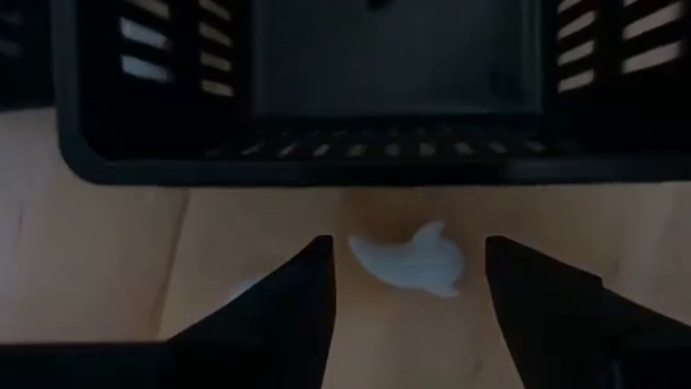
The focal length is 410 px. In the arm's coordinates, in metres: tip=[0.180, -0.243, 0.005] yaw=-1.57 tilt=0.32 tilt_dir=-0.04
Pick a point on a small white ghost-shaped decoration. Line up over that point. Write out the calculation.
Small white ghost-shaped decoration: pixel (420, 264)
Spot straight below the gripper: (415, 244)
Offset right in the picture ≈ 0.001 m
Offset up in the picture ≈ -0.006 m
Picture right, in the arm's axes = (cos(yaw), sin(yaw)) = (cos(-1.57), sin(-1.57)) = (0.001, -1.000)
Picture up, in the arm's axes = (-sin(yaw), cos(yaw)) = (1.000, 0.001)
Move = offset right * picture right + offset up * picture up = 0.001 * (0.001, -1.000) + (-0.006) * (1.000, 0.001) = (-0.006, -0.001) m
Target = tip + move = (0.180, -0.243) + (-0.006, -0.001) = (0.174, -0.244) m
Distance to move = sqrt((-0.006)^2 + (-0.001)^2) = 0.006 m
Lined up before moving (within 0.02 m)? 0.006 < 0.02, so yes
